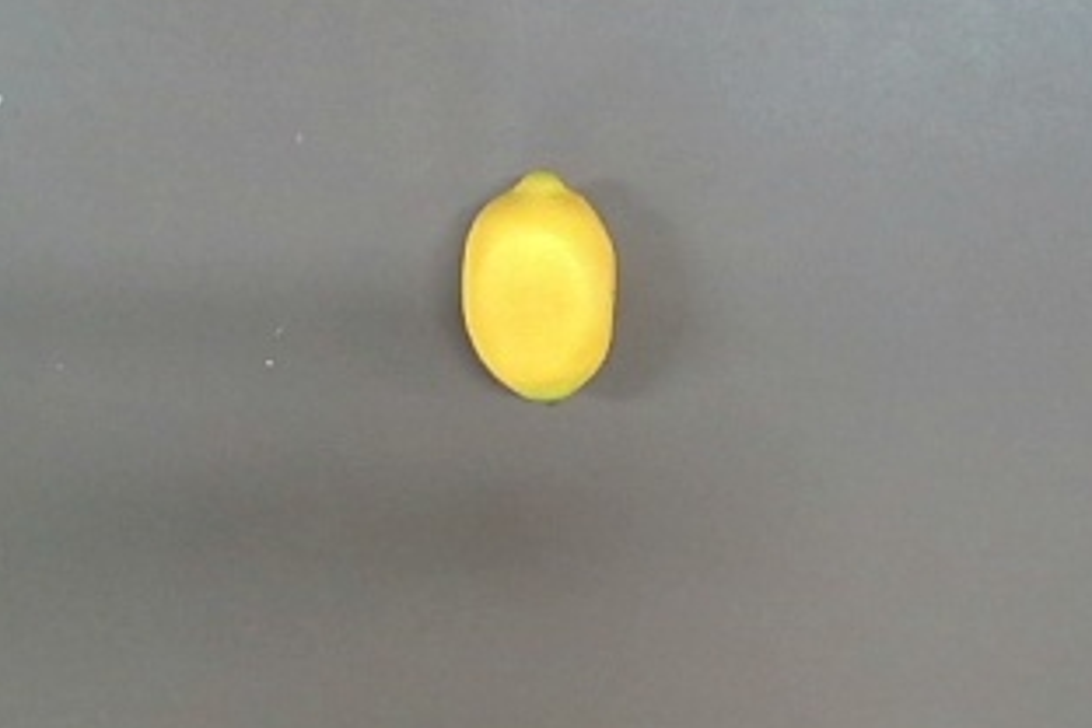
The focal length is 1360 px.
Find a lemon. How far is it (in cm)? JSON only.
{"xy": [540, 288], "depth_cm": 51.9}
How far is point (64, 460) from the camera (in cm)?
60.0
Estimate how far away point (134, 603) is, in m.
0.61
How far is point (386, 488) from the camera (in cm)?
59.4
